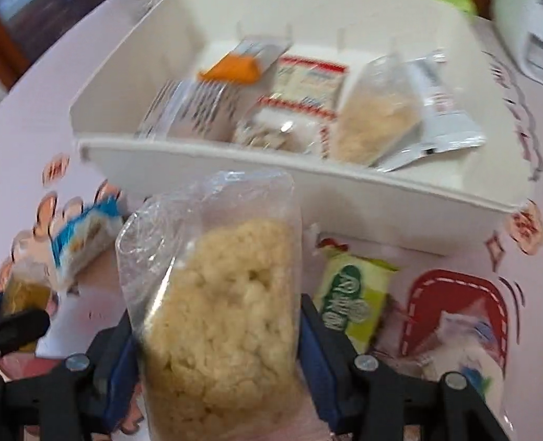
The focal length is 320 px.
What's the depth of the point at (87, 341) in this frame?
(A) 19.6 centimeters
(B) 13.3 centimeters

(A)

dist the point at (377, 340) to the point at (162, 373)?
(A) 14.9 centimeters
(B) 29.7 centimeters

(A)

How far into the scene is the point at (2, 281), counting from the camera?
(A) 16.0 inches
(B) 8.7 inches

(B)

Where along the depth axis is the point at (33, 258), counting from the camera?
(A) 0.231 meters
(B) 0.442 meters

(A)

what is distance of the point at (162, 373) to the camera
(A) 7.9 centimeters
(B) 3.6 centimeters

(A)

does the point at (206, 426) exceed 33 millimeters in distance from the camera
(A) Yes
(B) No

(A)

